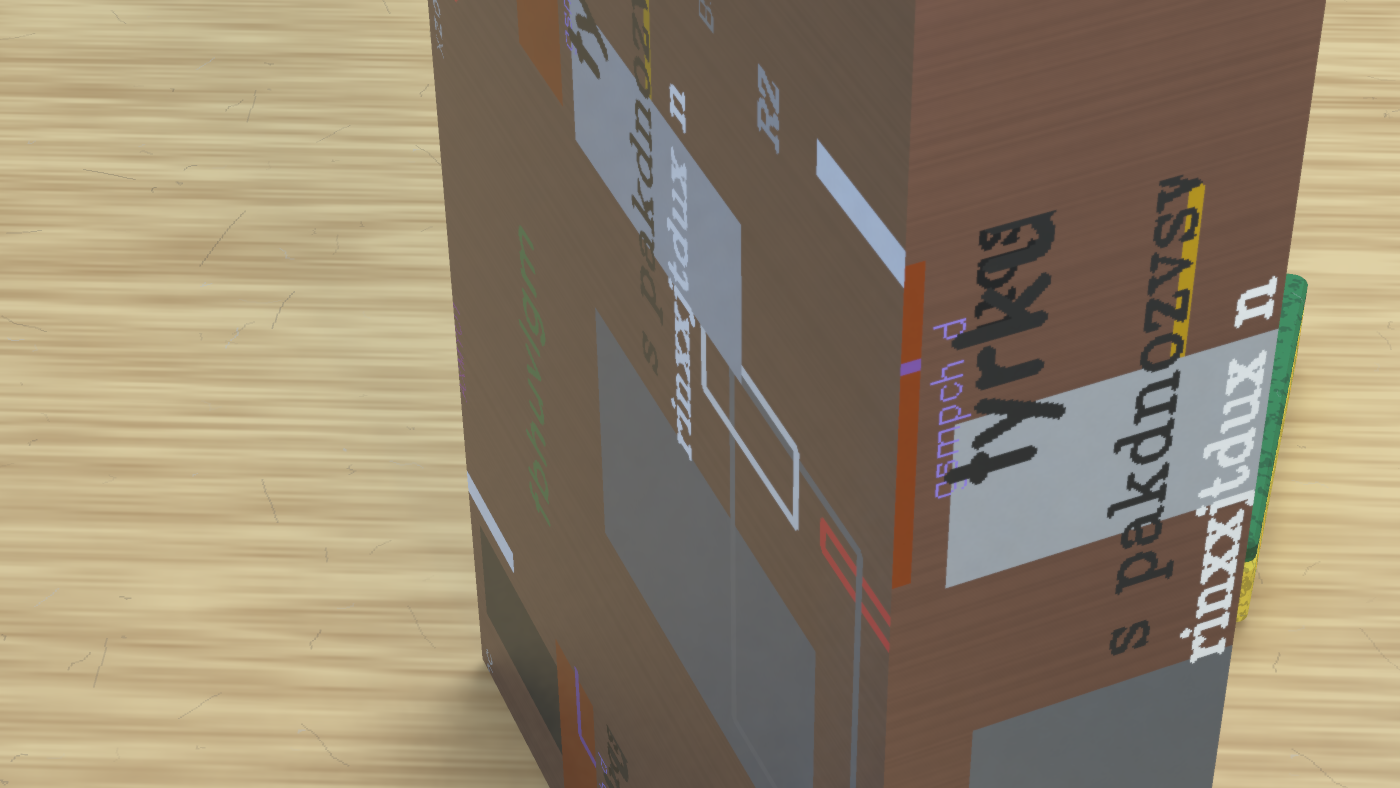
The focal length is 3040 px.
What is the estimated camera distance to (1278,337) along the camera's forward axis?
701 mm

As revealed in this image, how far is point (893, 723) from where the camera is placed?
418 mm

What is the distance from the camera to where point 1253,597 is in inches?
26.46

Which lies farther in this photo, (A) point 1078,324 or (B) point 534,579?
(B) point 534,579

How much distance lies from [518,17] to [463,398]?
13.0 centimetres

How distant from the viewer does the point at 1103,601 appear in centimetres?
42.1

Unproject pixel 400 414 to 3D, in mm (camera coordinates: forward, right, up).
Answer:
(723, -71, -5)

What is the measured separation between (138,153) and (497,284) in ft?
0.900

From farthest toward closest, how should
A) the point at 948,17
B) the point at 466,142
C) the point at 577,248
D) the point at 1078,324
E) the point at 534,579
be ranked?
the point at 534,579, the point at 466,142, the point at 577,248, the point at 1078,324, the point at 948,17

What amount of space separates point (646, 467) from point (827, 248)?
0.114 meters

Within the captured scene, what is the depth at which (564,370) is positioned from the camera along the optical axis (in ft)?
1.735

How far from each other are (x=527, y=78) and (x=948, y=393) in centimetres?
14.2

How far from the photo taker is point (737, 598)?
468mm

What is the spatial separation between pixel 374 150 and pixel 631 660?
29.7 centimetres

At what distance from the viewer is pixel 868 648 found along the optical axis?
416 mm

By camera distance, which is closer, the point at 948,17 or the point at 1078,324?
the point at 948,17

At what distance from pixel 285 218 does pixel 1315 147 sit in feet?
0.886

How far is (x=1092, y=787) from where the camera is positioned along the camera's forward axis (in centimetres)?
44.6

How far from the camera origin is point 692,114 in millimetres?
426

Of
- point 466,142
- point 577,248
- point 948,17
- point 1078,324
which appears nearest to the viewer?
point 948,17

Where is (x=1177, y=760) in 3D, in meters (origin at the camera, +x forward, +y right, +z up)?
(0.451, 0.071, -0.054)

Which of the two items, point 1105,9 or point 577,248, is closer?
point 1105,9

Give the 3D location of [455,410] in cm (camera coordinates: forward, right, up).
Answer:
(72.3, -5.8, -0.4)
